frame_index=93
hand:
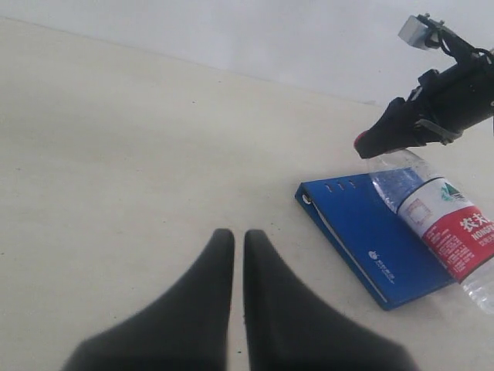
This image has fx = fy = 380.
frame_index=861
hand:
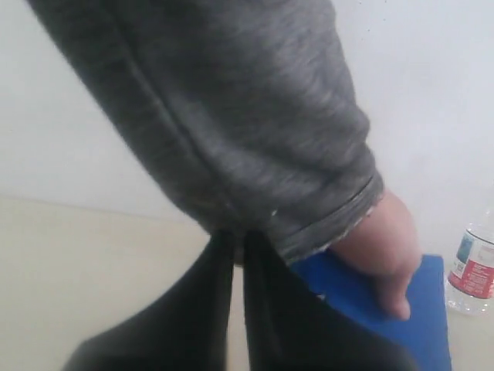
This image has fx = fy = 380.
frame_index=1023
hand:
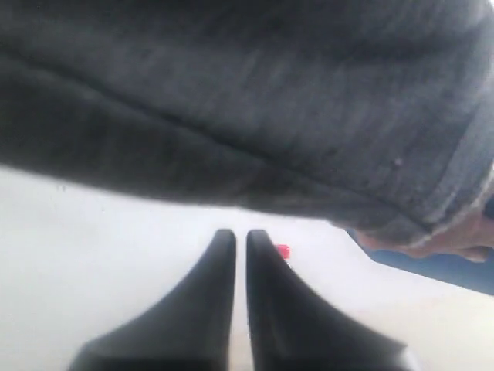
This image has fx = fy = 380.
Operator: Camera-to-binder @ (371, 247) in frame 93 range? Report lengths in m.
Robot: 0.384m
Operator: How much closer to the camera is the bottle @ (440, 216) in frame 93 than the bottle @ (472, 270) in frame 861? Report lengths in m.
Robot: 0.230m
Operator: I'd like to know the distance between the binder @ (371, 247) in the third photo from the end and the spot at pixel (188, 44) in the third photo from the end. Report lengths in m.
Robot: 0.451m
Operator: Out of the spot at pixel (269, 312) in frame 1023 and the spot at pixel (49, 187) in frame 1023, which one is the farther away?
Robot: the spot at pixel (49, 187) in frame 1023
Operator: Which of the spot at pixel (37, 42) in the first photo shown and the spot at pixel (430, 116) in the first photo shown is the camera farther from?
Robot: the spot at pixel (37, 42) in the first photo shown
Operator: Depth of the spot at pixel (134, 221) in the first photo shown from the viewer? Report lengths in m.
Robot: 0.347m
